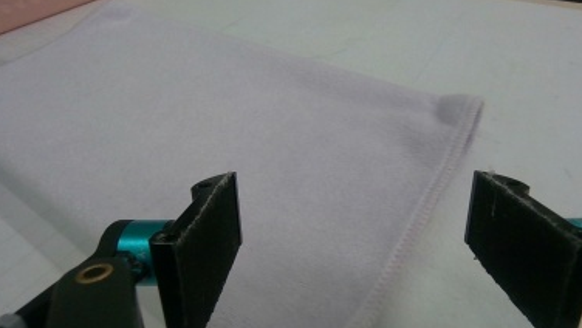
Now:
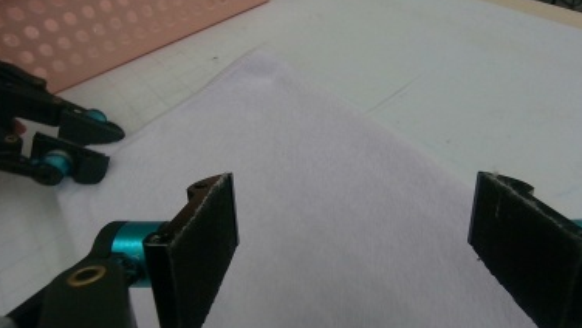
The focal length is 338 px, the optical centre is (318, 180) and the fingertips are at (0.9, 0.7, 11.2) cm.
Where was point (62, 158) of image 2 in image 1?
out of view
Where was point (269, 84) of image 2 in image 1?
[126, 23]
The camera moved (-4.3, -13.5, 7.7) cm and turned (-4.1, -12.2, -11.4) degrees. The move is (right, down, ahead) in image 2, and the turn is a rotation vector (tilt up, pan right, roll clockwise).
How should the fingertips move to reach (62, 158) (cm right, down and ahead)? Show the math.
In image 1: out of view, so can't triangulate
Estimated depth ≈ 20.6 cm
Right of the camera ≈ -15.8 cm
Down from the camera ≈ -1.4 cm
From the fingertips = (right, down, depth) − fingertips = (-15.8, -1.4, 20.6) − (0.9, 0.7, 11.2) = (-16.7, -2.1, 9.4) cm
Would closing now pinch that exact spot? no
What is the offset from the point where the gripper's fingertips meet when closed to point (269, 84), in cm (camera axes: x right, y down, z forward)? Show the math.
In image 1: (126, 23)
Lens distortion: small
Without the rotation = (126, 23) rotated by (4.1, 12.2, 11.4) degrees = (241, -20)
Disparity in y = -20 − 84 = -104 px
Pixels from centre = -20 − 180 = -200 px
Depth = (focal length × move down − pixels from centre × move ahead) ÷ disparity = (338 × (-13.5) − (-200) × 7.7) ÷ (-104) = (-4563 − (-1540)) ÷ (-104) = -3023 ÷ (-104) = 29.1 cm
Right of the camera = (x − centre x) × depth ÷ focal length = (269 − 318) × 29.1 ÷ 338 = -4.2 cm
Down from the camera = (y − centre y) × depth ÷ focal length = (84 − 180) × 29.1 ÷ 338 = -8.3 cm
From the fingertips = (right, down, depth) − fingertips = (-4.2, -8.3, 29.1) − (0.9, 0.7, 11.2) = (-5.1, -9.0, 17.9) cm
Would closing now pinch that exact spot? no
